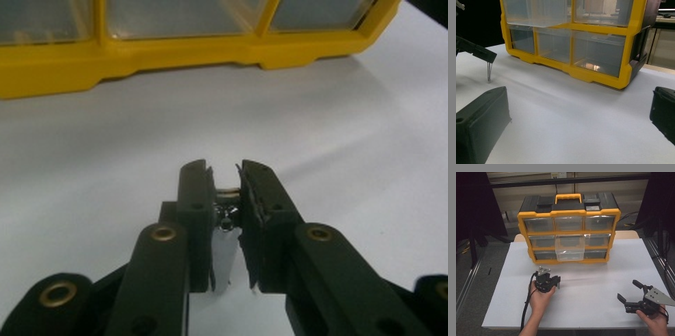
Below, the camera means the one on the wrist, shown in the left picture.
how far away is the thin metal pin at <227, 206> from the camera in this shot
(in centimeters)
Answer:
8.7 cm
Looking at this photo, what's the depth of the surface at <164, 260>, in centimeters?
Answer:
6.1 cm
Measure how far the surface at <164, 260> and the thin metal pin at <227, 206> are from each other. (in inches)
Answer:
1.2 in
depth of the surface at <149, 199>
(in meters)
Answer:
0.154 m
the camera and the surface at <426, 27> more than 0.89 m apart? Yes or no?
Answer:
No
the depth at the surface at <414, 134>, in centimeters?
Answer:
27.0 cm
